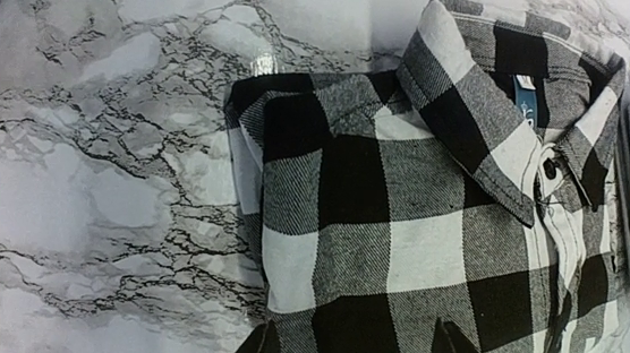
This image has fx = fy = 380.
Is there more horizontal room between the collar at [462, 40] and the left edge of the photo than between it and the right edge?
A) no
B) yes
B
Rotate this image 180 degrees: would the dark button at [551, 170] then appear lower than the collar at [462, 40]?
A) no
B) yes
A
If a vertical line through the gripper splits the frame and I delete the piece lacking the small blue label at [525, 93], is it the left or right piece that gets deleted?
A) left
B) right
A
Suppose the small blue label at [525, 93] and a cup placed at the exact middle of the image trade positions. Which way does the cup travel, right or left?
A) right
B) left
A
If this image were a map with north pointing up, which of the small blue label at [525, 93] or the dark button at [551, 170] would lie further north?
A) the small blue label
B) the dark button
A
